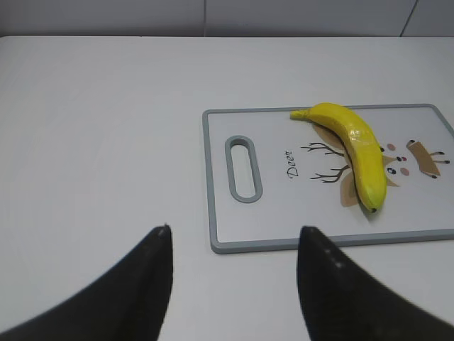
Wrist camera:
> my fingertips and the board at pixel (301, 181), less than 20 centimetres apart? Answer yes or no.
no
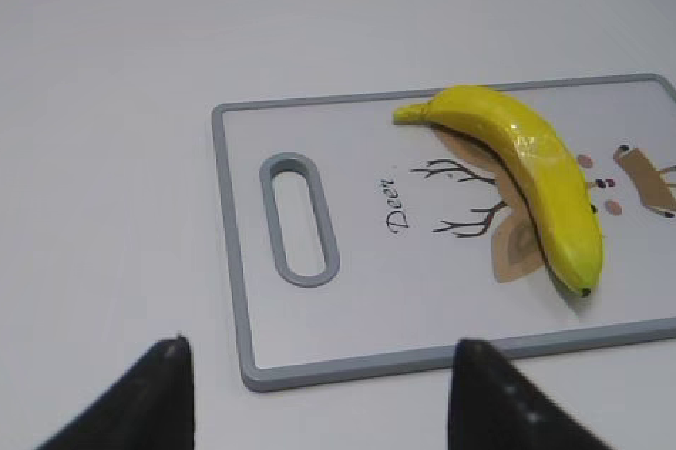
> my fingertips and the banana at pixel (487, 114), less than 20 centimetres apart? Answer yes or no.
no
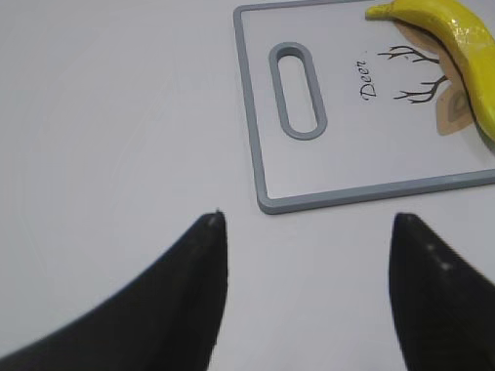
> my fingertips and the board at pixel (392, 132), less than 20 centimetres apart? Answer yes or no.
no
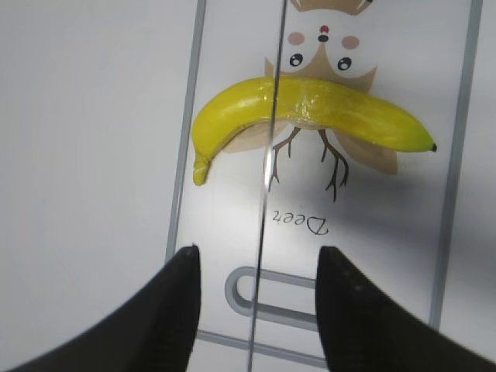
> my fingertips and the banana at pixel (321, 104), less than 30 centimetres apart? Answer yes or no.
yes
